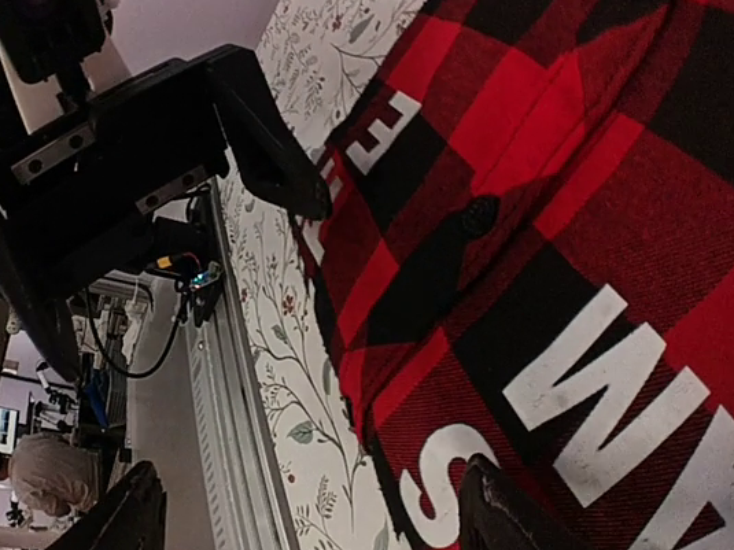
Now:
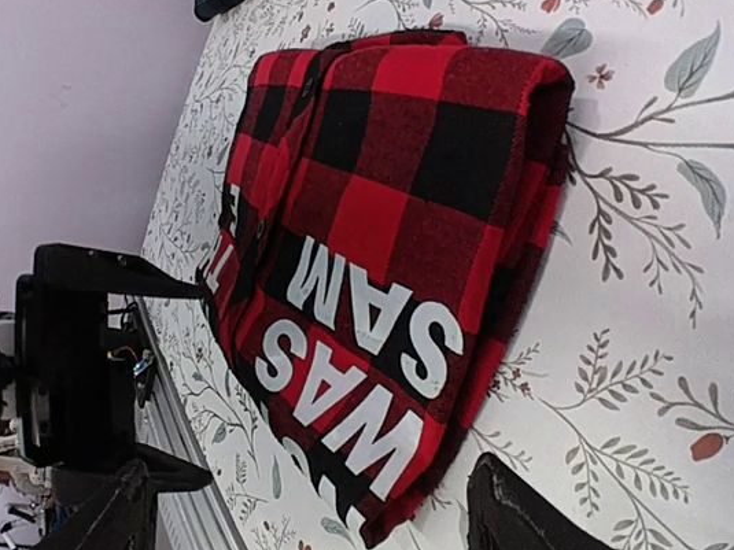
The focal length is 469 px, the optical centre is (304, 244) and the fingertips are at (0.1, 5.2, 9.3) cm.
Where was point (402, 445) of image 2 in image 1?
out of view
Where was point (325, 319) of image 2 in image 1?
[583, 482]
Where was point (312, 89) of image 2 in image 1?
out of view
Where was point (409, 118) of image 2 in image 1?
out of view
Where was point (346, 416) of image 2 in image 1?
out of view
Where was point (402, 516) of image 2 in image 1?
out of view
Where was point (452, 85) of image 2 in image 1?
out of view
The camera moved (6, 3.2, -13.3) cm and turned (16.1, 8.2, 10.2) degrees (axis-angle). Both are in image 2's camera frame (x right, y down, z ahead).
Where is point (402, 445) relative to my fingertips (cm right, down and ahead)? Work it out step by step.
In image 1: out of view, so can't triangulate
Estimated depth: about 17.3 cm
Right of the camera: about 3.9 cm
Down from the camera: about 8.0 cm
Offset = (right, down, depth) - fingertips = (3.9, 8.0, 17.3) - (0.1, 5.2, 9.3) = (3.8, 2.8, 8.0) cm
Between the fingers? no
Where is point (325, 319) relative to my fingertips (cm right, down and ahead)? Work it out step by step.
In image 1: (583, 482)
Lens distortion: too large to triangulate
Estimated depth: about 21.5 cm
Right of the camera = (x - centre x) * depth / focal length = (325 - 304) * 21.5 / 469 = 1.0 cm
Down from the camera = (y - centre y) * depth / focal length = (319 - 244) * 21.5 / 469 = 3.4 cm
Offset = (right, down, depth) - fingertips = (1.0, 3.4, 21.5) - (0.1, 5.2, 9.3) = (0.9, -1.8, 12.2) cm
Between the fingers? no
